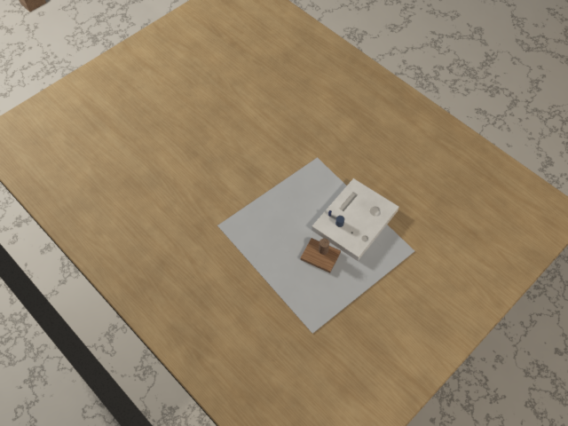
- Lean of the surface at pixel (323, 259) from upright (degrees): 90 deg
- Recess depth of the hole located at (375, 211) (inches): 0.2 in
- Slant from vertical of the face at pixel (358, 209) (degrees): 90 deg
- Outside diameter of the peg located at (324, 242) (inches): 0.7 in
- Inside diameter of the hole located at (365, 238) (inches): 0.5 in
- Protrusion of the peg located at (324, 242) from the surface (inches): 1.2 in
